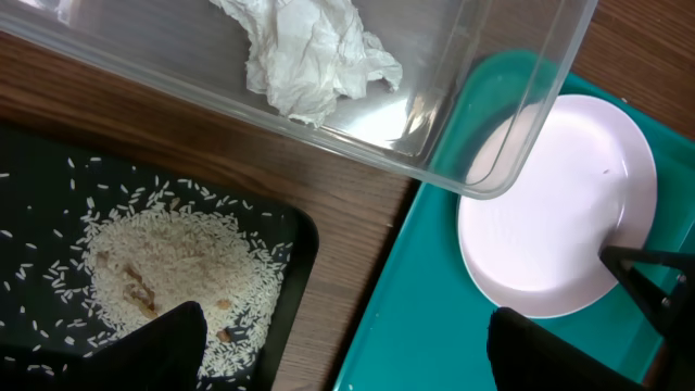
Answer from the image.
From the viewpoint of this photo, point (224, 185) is 25.3 centimetres away.
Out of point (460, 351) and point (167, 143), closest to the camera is point (167, 143).
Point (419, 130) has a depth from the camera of 26.9 centimetres.
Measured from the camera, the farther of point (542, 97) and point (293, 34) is point (293, 34).
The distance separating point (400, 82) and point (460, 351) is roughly 24.0 centimetres.
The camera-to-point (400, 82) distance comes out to 26.0 centimetres.
